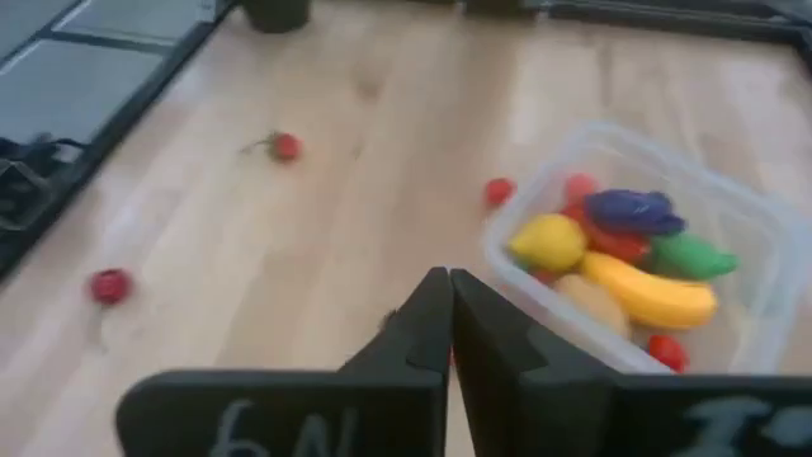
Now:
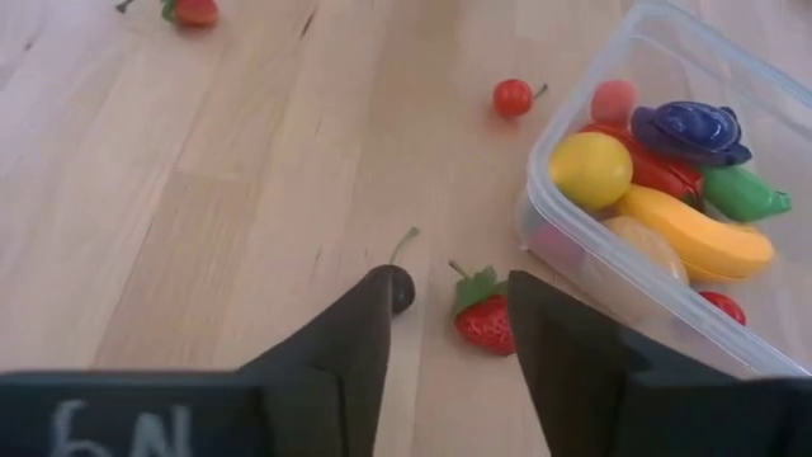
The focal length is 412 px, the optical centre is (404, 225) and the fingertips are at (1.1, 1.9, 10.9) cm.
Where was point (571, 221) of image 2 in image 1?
[511, 281]
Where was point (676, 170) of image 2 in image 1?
[624, 240]
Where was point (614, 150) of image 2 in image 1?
[565, 227]
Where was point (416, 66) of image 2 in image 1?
[434, 173]
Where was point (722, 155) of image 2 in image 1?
[657, 227]
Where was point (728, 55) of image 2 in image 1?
[657, 153]
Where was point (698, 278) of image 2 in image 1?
[648, 325]
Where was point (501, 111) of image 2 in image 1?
[491, 202]
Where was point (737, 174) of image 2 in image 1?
[682, 241]
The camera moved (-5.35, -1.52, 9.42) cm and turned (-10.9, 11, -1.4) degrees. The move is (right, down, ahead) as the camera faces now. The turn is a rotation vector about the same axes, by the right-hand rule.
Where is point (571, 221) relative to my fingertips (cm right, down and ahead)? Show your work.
In image 1: (511, 281)
Lens distortion: small
With the camera's turn undone = (511, 281) rotated by (10.9, -11, 1.4) degrees = (429, 203)
Parallax in x = 429 − 571 = -142 px
Pixels from centre = 429 − 404 = 25 px
Depth = (focal length × move right − pixels from centre × move ahead) / parallax = (412 × (-5.35) − 25 × 9.42) / (-142) = (-2204.2 − 235.5) / (-142) = -2439.7 / (-142) = 17.2 cm
Right of the camera = (x − centre x) × depth / focal length = (571 − 404) × 17.2 / 412 = 7.0 cm
Down from the camera = (y − centre y) × depth / focal length = (221 − 225) × 17.2 / 412 = -0.2 cm
From the fingertips = (right, down, depth) − fingertips = (7.0, -0.2, 17.2) − (1.1, 1.9, 10.9) = (5.9, -2.1, 6.3) cm
Is that point where the fingertips would close? no
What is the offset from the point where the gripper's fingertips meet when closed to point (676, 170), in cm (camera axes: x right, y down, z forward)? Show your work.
In image 1: (624, 240)
Lens distortion: small
With the camera's turn undone = (624, 240) rotated by (10.9, -11, 1.4) degrees = (533, 167)
Parallax in x = 533 − 676 = -143 px
Pixels from centre = 533 − 404 = 129 px
Depth = (focal length × move right − pixels from centre × move ahead) / parallax = (412 × (-5.35) − 129 × 9.42) / (-143) = (-2204.2 − 1215.18) / (-143) = -3419.38 / (-143) = 23.9 cm
Right of the camera ≈ 16.0 cm
Down from the camera ≈ -3.2 cm
From the fingertips = (right, down, depth) − fingertips = (16.0, -3.2, 23.9) − (1.1, 1.9, 10.9) = (14.9, -5.1, 13.0) cm
Is that point where the fingertips would close? no
